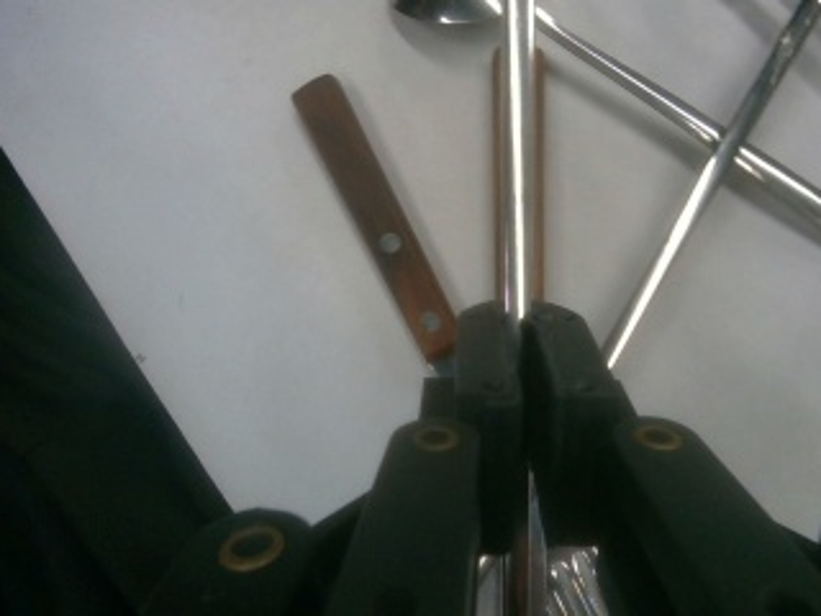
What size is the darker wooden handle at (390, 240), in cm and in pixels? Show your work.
Actual size ≈ 9.7 cm
Endpoints: (312, 83), (448, 356)
Size in pixels = sqrt((448 - 312)^2 + (356 - 83)^2) = 305 px
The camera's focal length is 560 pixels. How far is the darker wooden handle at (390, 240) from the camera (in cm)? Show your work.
Distance = focal length * actual size / size in pixels = 560 * 9.7 / 305 = 17.8 cm
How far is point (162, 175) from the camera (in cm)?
18.8
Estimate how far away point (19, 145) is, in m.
0.196
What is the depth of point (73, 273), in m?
0.186
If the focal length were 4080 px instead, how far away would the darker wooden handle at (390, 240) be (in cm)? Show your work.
Distance = focal length * actual size / size in pixels = 4080 * 9.7 / 305 = 129.8 cm
